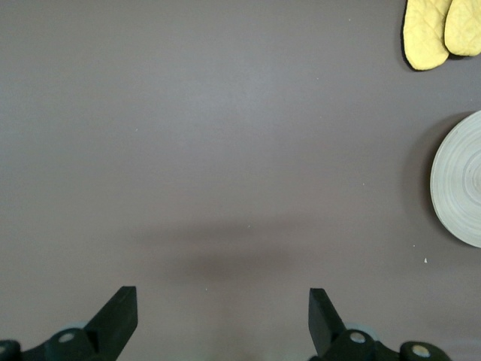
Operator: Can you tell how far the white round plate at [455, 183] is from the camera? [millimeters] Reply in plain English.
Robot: The estimated depth of the white round plate at [455, 183] from the camera is 589 mm.
